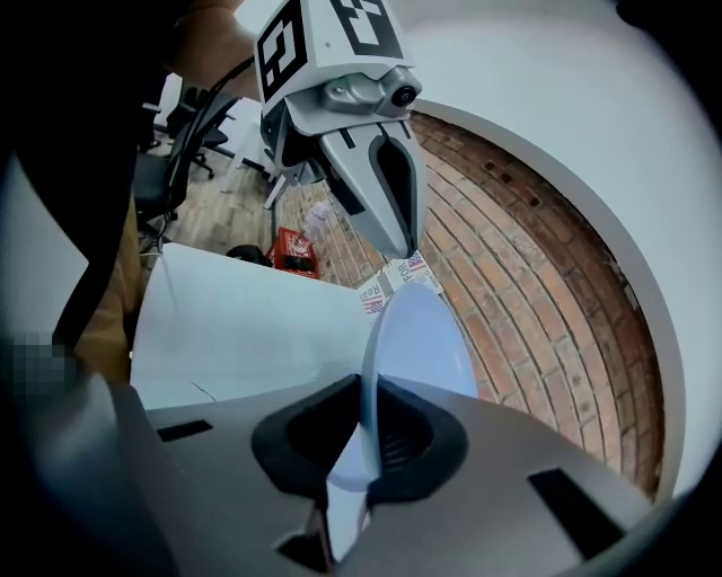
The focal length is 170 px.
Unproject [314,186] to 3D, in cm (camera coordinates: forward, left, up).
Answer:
(113.6, 37.9, 77.8)

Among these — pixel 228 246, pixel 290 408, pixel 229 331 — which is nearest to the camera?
pixel 290 408

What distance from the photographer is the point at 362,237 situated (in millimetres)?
719

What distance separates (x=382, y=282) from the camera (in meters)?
0.562

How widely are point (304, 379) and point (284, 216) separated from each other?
59.32 inches

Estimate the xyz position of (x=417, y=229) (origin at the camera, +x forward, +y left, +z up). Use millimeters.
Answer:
(133, -44, 50)

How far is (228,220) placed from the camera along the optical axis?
3.980 feet

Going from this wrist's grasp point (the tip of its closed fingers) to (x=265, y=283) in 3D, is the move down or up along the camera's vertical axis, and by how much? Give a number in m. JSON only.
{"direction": "up", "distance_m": 0.068}

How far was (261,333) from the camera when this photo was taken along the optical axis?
28.6cm

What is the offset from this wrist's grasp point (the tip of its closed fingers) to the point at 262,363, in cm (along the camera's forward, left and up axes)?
(15.0, 17.0, -7.4)

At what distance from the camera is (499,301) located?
377mm

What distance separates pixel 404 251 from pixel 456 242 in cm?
43.7

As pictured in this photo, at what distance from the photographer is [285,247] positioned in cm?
80.0

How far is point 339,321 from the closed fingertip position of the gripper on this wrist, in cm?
36.2

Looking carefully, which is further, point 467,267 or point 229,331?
point 467,267

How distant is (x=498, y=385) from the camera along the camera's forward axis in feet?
1.112

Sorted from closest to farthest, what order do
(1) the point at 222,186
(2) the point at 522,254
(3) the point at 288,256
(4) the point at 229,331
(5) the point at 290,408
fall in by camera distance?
(5) the point at 290,408, (4) the point at 229,331, (2) the point at 522,254, (3) the point at 288,256, (1) the point at 222,186

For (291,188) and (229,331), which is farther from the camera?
(291,188)

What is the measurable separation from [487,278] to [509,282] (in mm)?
58

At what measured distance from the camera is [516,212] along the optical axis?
363mm

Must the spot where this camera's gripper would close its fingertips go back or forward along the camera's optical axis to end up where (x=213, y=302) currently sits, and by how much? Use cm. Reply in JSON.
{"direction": "forward", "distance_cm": 13.7}

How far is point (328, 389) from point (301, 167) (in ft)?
0.580

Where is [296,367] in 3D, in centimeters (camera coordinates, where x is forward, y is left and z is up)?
(29.9, 13.2, -15.0)

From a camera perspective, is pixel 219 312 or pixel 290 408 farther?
pixel 219 312

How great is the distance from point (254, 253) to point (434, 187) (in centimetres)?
79.1

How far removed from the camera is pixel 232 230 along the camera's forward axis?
1202 millimetres

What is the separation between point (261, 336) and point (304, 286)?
183mm
